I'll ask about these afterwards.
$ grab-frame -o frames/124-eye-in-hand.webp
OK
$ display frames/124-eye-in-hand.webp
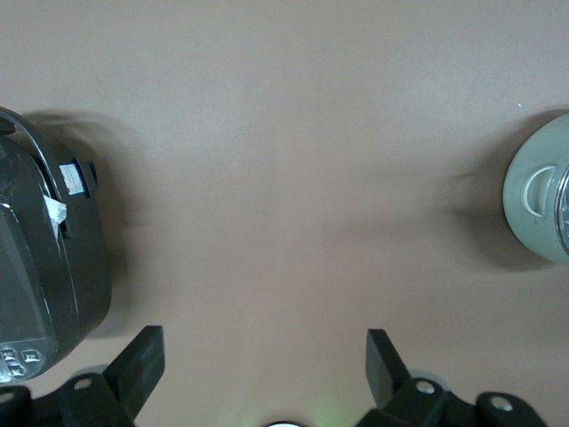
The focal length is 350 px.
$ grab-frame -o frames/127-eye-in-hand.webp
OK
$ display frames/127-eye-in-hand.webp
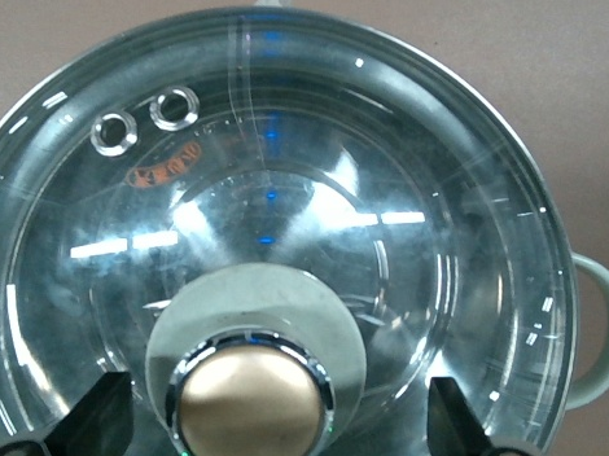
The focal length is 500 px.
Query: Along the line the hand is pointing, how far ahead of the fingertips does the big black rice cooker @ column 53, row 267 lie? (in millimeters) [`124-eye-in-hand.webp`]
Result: 287 mm.
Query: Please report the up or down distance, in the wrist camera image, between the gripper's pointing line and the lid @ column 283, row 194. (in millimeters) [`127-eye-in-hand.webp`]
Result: Up 68 mm.
